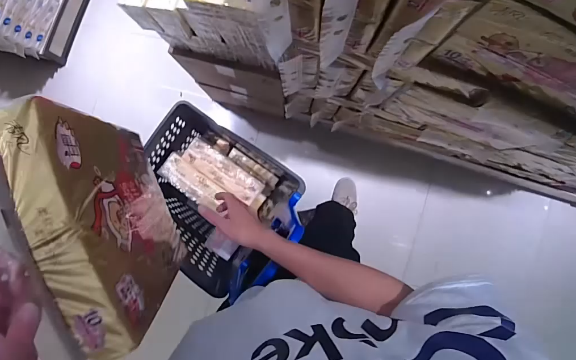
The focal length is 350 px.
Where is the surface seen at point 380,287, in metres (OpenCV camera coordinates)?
(0.126, 0.148, 0.449)

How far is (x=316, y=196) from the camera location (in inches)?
56.38

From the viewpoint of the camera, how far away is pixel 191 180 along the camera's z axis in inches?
44.33

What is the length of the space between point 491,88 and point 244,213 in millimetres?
512

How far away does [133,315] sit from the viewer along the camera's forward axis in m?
0.310

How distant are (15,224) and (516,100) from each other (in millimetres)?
776

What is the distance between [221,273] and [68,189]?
0.757m

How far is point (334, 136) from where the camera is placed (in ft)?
4.802

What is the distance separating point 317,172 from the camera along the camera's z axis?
147.2cm

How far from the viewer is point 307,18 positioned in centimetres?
49.1

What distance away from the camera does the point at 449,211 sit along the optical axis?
139.6 cm

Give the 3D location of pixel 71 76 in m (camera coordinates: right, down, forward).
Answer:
(-1.175, -0.538, 1.586)

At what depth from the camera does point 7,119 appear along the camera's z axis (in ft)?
0.789

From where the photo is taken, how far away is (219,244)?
43.21 inches

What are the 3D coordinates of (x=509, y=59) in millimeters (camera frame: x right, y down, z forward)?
(364, -174, 458)
